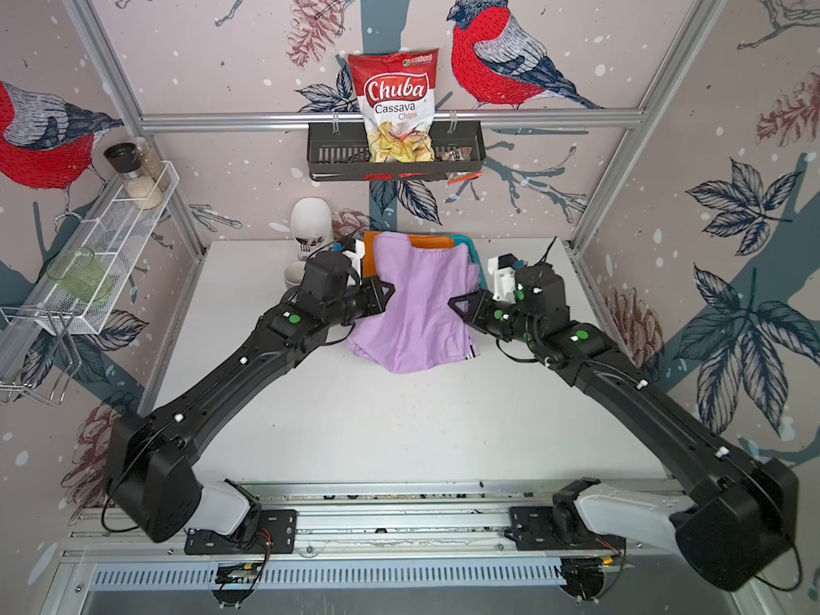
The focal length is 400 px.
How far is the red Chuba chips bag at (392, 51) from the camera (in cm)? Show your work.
Physical size ≈ 18.0 cm
Opposite edges: (347, 54), (437, 48)
Apparent size = √((437 - 347)² + (54 - 48)²) = 90 px
Distance from the camera = focal length · physical size / apparent size = 400 · 18.0 / 90 = 80.0 cm
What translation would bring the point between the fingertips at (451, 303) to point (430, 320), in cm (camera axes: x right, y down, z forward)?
-3.8, 3.4, 1.7
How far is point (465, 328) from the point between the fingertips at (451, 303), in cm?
6.2
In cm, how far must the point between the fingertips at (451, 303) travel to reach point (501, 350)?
14.6
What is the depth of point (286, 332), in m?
0.551
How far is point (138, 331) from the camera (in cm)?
98.0
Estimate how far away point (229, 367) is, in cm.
49.7
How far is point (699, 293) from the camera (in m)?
0.820
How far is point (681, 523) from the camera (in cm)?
45.7
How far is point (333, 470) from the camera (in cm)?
83.7
